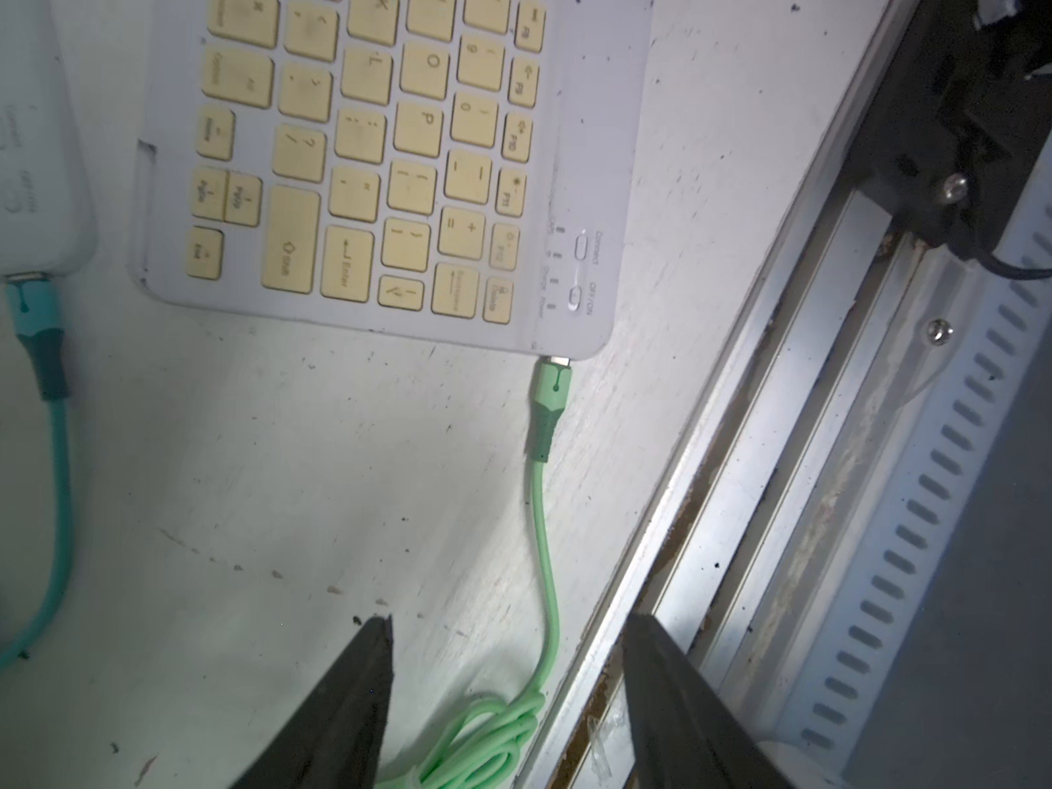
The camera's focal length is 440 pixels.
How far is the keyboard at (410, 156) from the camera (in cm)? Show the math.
Physical size ≈ 15.0 cm
Edge pixels: (144, 126), (630, 181)
Size in the image = √((630 − 144)² + (181 − 126)²) = 489 px
Depth = focal length × physical size / size in the image = 440 × 15.0 / 489 = 13.5 cm
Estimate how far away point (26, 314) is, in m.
0.124
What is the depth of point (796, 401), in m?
0.173
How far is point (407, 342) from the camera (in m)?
0.147
